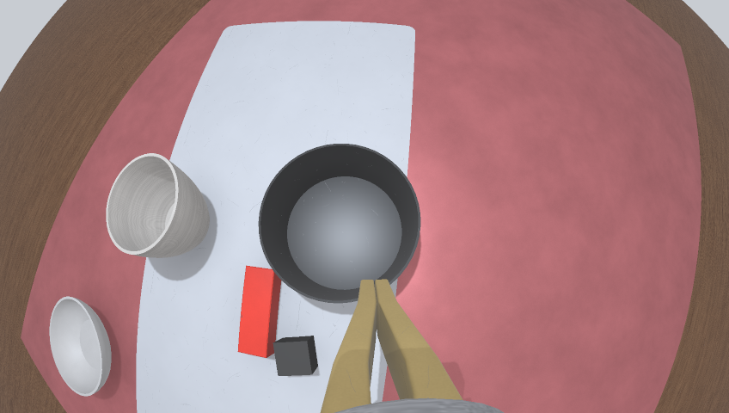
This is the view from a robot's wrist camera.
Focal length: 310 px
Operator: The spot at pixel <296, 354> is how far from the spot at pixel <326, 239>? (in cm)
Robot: Around 11 cm.
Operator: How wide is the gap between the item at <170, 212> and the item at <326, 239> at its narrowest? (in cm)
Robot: Around 6 cm.
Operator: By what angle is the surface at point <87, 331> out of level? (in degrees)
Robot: Around 1 degree.
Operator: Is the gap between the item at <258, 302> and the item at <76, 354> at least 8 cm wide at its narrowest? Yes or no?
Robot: Yes.
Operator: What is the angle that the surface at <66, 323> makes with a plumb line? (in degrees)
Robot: Around 36 degrees.
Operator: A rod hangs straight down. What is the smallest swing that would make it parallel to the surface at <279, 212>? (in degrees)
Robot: Around 9 degrees.
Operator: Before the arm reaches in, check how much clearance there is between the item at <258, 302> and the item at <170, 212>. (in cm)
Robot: Around 6 cm.
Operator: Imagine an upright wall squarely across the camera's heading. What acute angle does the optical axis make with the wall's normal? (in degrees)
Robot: Around 75 degrees.
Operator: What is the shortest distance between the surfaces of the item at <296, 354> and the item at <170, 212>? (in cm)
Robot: Around 12 cm.
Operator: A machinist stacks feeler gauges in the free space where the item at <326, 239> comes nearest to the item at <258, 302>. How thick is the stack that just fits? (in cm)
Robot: Around 1 cm.
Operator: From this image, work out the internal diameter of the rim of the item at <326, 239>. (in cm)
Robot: Around 12 cm.
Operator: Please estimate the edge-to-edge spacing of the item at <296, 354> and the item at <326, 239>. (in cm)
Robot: Around 4 cm.
